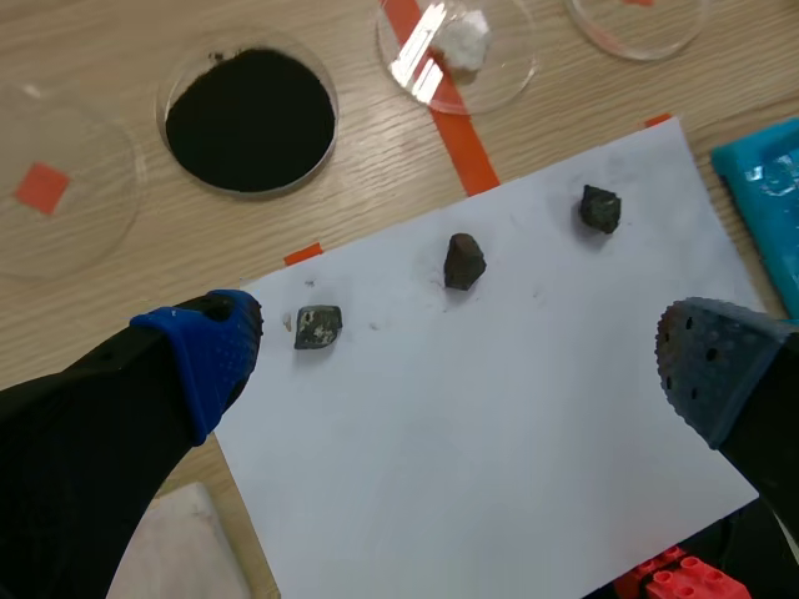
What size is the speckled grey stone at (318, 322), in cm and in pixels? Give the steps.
Real size ≈ 2.0 cm
Opposite edges: (318, 305), (318, 348)
Apparent size = 348 - 305 = 43 px
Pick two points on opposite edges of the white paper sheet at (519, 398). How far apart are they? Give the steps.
Real size ≈ 29.8 cm
Opposite edges: (246, 504), (763, 305)
Apparent size = sqrt((763 - 246)^2 + (504 - 305)^2) = 554 px
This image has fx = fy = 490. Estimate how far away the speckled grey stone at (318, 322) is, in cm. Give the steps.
Distance = focal length * real size / apparent size = 490 * 2.0 / 43 = 22.8 cm
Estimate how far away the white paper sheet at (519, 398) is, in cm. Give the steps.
Distance = focal length * real size / apparent size = 490 * 29.8 / 554 = 26.4 cm
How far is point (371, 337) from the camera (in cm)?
24.5
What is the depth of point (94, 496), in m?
0.068
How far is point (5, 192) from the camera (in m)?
0.228
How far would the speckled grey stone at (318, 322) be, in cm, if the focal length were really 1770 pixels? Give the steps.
Distance = focal length * real size / apparent size = 1770 * 2.0 / 43 = 82.3 cm
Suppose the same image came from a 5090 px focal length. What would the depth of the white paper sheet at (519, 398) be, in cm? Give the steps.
Distance = focal length * real size / apparent size = 5090 * 29.8 / 554 = 273.8 cm
